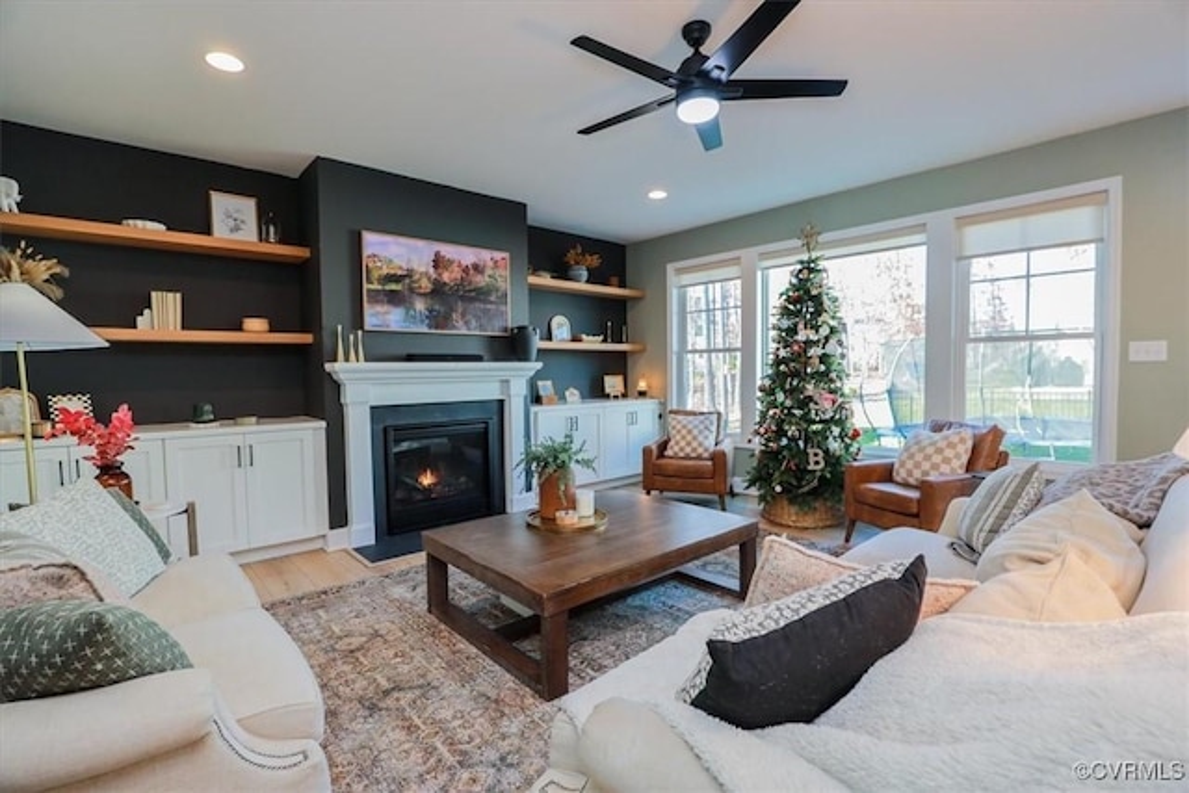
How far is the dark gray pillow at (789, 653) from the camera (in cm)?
86.8
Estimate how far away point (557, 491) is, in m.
2.799
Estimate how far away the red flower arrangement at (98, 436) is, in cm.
235.9
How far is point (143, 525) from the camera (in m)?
2.195
